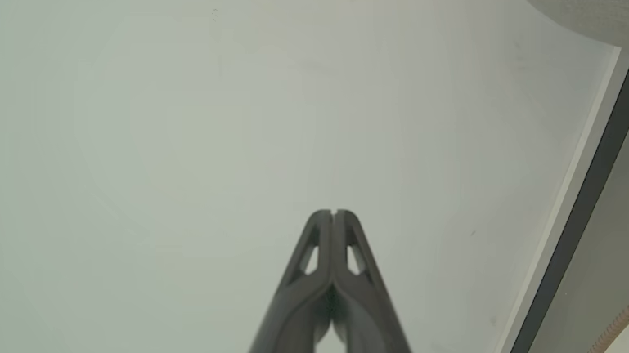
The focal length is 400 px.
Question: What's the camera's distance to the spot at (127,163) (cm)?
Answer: Approximately 58.7 cm

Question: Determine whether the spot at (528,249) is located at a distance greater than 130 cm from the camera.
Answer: Nope

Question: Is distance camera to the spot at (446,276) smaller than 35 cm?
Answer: Nope

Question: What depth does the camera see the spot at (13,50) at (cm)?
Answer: Approximately 51.9 cm

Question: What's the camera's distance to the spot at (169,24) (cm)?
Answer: Approximately 51.4 cm

